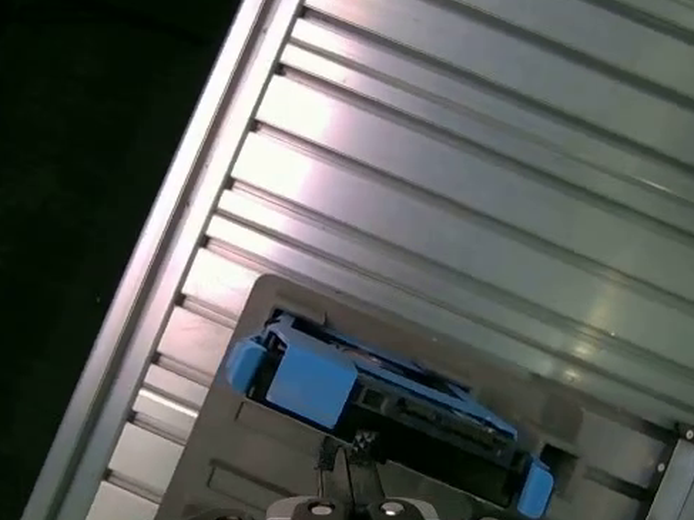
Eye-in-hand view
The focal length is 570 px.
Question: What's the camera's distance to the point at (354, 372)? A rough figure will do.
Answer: 20 centimeters.

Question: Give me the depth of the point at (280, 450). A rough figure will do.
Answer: 34 centimeters.

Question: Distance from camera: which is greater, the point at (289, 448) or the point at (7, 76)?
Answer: The point at (7, 76).

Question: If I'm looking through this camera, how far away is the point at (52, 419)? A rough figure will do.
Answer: 113 centimeters.

